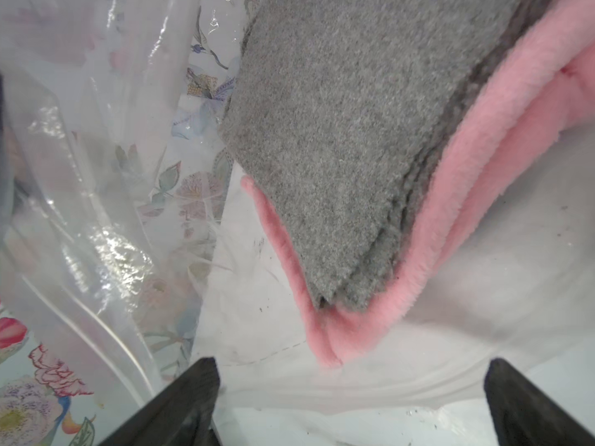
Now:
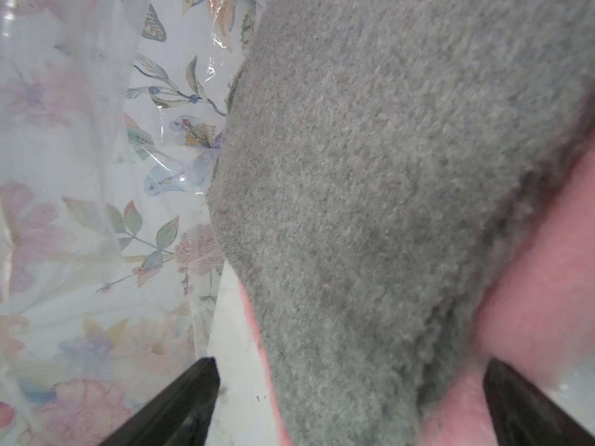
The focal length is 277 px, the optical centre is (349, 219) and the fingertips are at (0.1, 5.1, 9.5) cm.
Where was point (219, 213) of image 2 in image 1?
[238, 138]
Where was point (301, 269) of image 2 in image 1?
[320, 157]
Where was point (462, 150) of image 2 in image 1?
[439, 54]
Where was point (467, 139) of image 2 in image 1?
[443, 46]
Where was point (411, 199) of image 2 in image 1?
[405, 89]
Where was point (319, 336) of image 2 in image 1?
[334, 198]
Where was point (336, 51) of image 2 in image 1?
out of view
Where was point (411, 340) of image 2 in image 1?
[400, 178]
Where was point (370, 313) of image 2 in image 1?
[373, 169]
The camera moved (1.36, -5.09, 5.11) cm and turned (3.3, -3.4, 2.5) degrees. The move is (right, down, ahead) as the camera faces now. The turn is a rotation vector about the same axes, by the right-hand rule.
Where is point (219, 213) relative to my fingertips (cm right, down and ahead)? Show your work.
In image 1: (238, 138)
Lens distortion: small, but non-square pixels can throw off triangulation
Depth: about 24.3 cm
Right of the camera = (x - centre x) * depth / focal length = (219 - 349) * 24.3 / 277 = -11.4 cm
Down from the camera = (y - centre y) * depth / focal length = (213 - 219) * 24.3 / 277 = -0.5 cm
Offset = (right, down, depth) - fingertips = (-11.4, -0.5, 24.3) - (0.1, 5.1, 9.5) = (-11.5, -5.6, 14.8) cm
Would closing now pinch that exact spot? no
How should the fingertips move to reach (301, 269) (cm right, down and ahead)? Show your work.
In image 1: (320, 157)
Lens distortion: small, but non-square pixels can throw off triangulation
Depth: about 14.2 cm
Right of the camera: about -2.5 cm
Down from the camera: about 2.4 cm
Offset = (right, down, depth) - fingertips = (-2.5, 2.4, 14.2) - (0.1, 5.1, 9.5) = (-2.6, -2.7, 4.7) cm
Would closing now pinch that exact spot? no
